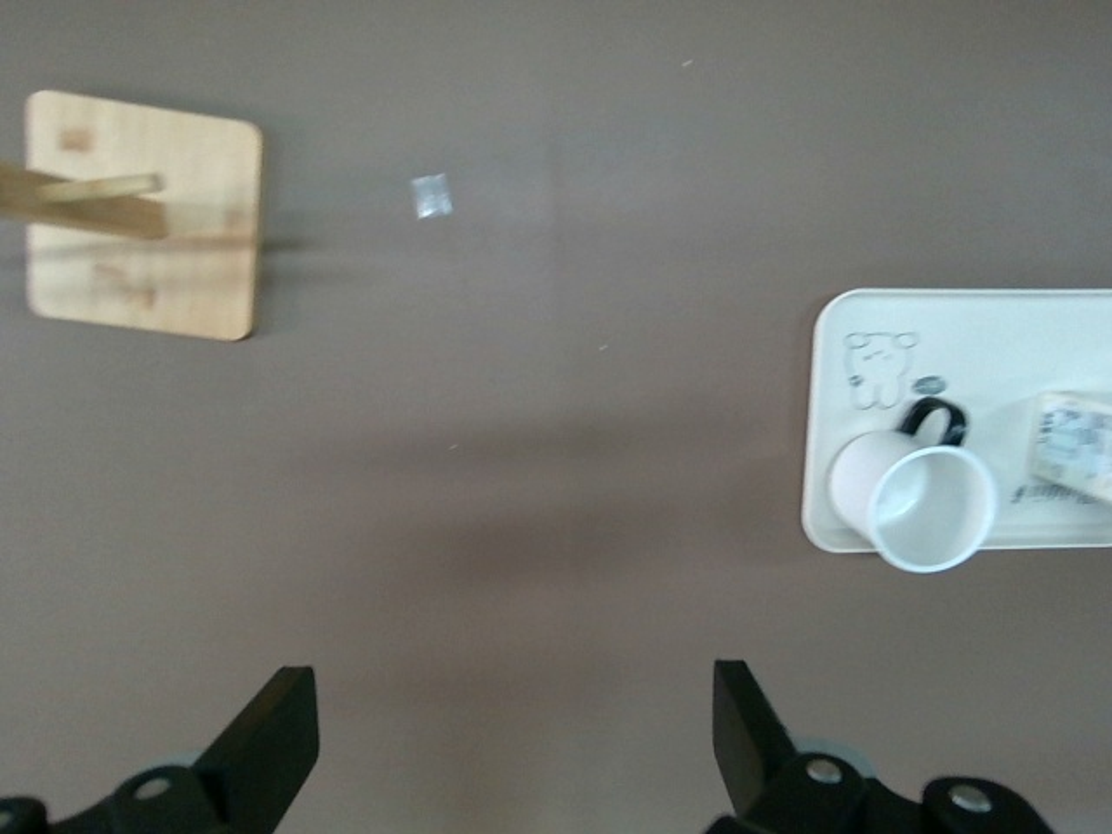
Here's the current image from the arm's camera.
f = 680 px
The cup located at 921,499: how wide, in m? 0.100 m
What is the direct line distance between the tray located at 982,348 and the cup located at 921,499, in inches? 5.3 in
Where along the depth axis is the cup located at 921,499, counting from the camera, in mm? 572 mm
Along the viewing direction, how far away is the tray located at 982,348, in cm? 54.9 cm
